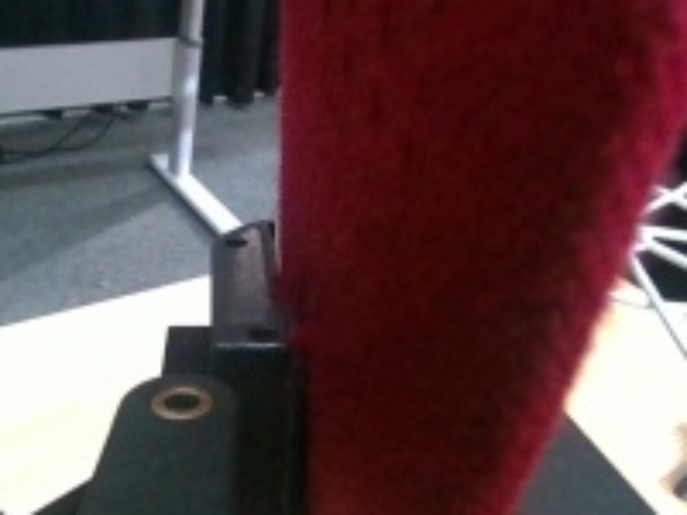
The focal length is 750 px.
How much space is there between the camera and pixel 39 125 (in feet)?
7.107

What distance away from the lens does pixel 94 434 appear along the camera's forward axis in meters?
0.416

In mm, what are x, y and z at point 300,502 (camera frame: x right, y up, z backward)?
(-5, -29, -88)

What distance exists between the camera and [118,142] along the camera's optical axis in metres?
2.160

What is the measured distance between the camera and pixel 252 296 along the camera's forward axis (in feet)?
0.315

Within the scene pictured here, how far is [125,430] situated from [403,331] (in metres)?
0.028

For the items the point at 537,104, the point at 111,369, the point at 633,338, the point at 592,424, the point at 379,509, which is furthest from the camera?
the point at 633,338

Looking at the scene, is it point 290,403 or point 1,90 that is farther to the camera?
point 1,90

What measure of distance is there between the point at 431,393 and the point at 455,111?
0.024 m

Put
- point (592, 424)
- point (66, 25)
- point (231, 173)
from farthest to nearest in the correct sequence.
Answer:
point (231, 173)
point (66, 25)
point (592, 424)

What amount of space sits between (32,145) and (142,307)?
5.665 feet

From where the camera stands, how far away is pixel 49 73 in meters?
1.641

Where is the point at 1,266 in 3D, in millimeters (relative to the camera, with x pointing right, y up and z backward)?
(-741, -19, -1527)

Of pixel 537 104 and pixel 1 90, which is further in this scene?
pixel 1 90

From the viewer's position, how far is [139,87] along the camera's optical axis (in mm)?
1811

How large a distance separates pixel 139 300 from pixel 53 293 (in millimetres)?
1055

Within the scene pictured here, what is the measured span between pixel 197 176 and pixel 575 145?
2.083 m

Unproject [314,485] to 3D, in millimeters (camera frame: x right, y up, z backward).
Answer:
(-4, -27, -87)

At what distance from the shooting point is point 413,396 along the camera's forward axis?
66 millimetres

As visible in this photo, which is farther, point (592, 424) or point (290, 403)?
point (592, 424)

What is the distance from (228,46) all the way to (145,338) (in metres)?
2.161

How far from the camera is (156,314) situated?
52.6cm

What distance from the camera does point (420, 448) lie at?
0.219 feet
